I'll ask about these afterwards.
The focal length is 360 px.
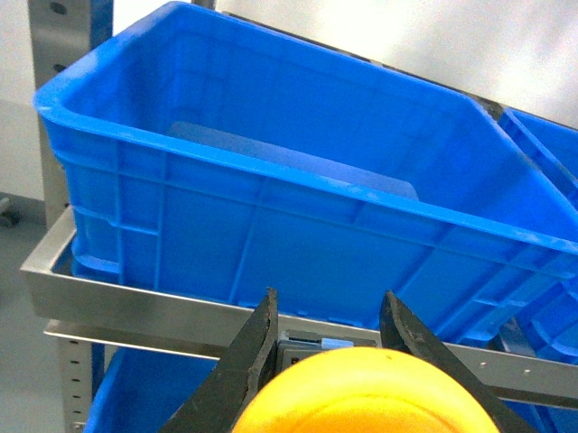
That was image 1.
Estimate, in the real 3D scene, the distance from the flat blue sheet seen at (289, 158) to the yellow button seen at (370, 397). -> approx 50.3 cm
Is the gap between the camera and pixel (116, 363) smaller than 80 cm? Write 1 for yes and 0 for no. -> 1
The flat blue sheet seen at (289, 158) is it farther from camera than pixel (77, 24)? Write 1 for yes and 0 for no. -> 1
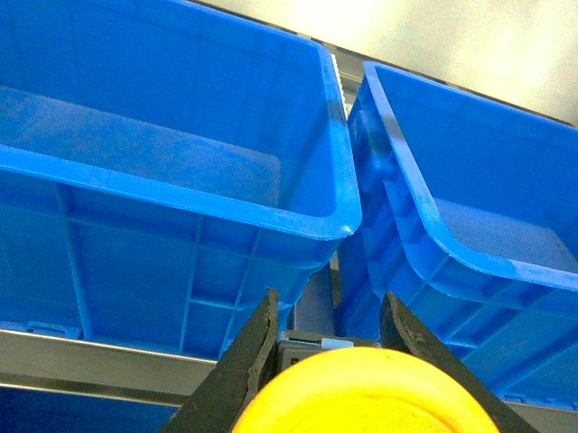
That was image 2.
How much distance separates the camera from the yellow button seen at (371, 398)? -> Approximately 6.6 cm.
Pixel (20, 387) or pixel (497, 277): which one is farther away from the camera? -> Pixel (20, 387), by depth.
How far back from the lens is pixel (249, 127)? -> 47.6 cm from the camera.
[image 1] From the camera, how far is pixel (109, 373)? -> It's roughly 62.3 cm from the lens.
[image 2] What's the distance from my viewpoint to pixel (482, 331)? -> The depth is 24.5 cm.
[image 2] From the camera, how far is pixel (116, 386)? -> Estimated at 25.2 cm.
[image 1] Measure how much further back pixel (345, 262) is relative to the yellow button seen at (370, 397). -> By about 22.5 cm.
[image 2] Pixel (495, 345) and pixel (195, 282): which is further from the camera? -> Pixel (495, 345), by depth.
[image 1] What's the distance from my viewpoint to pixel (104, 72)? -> Close to 27.3 cm.
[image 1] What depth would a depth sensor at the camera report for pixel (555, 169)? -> It's 42.6 cm away.
